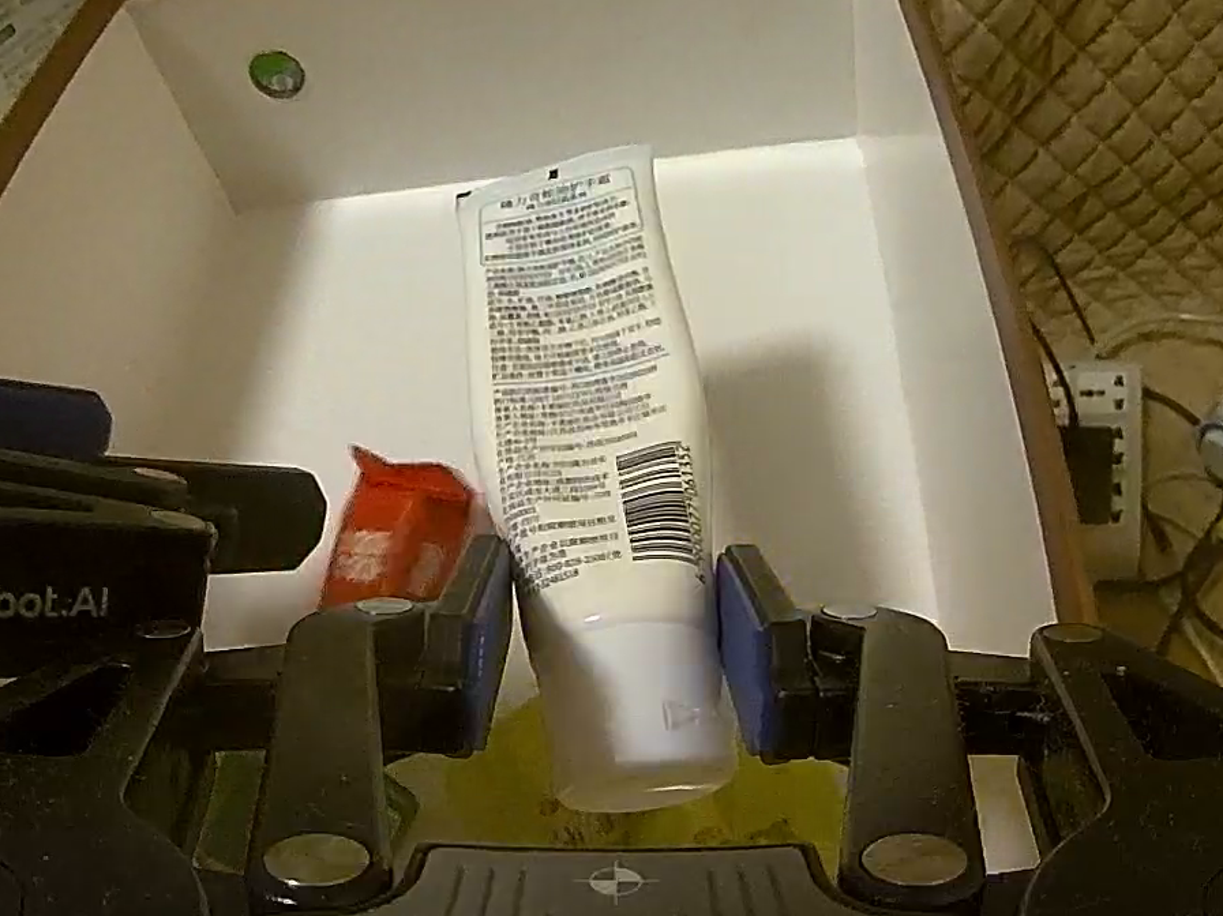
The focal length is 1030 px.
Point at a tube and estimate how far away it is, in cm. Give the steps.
Position in the image: (603, 455)
Edges: (482, 502), (710, 467)
Size in pixels = √((710 − 482)² + (502 − 467)²) = 231 px
True size ≈ 3.4 cm
Depth = focal length × true size ÷ size in pixels = 1030 × 3.4 ÷ 231 = 15.2 cm
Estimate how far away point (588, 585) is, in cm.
13.6
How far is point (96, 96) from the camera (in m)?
0.295
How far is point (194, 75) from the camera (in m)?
0.334
